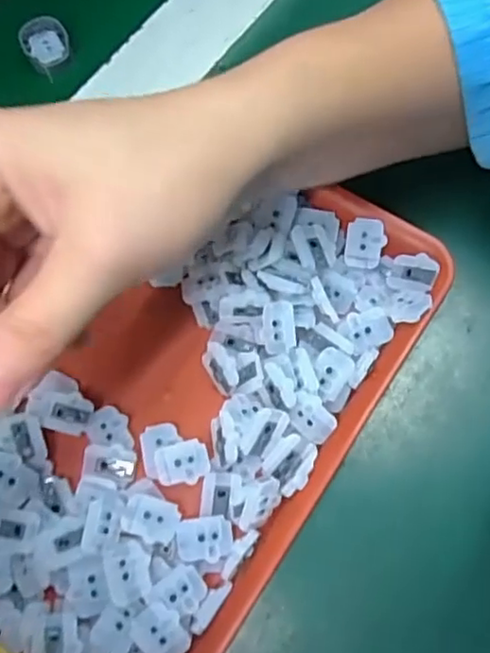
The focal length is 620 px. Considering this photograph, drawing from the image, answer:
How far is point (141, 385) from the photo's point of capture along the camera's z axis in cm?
27.3

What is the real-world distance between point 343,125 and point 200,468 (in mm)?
142

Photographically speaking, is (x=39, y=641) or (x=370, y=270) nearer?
(x=39, y=641)

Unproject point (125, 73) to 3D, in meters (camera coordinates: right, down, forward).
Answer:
(-0.064, -0.135, 0.338)

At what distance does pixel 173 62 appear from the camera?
1.127ft

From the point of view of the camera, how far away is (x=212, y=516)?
0.244m

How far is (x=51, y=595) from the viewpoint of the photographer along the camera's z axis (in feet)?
0.785

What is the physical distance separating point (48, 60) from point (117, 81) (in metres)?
0.049

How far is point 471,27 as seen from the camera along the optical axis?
0.221 m

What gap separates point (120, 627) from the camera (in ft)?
0.740

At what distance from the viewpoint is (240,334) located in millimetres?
274

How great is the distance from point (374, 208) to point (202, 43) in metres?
0.149

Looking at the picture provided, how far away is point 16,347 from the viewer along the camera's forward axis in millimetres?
168

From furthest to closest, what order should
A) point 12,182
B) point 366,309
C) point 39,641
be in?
point 366,309, point 39,641, point 12,182

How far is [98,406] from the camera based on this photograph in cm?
26.7

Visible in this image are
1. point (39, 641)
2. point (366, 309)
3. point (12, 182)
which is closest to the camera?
point (12, 182)

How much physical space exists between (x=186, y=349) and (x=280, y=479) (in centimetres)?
7.2

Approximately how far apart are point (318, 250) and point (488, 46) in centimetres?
10.0

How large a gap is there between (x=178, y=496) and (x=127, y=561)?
0.107 ft

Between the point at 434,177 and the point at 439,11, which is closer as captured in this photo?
the point at 439,11

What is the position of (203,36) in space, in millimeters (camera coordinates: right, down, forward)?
(-22, -160, 348)

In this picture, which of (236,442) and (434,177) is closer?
(236,442)

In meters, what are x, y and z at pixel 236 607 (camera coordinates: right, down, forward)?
(-0.003, 0.105, 0.229)
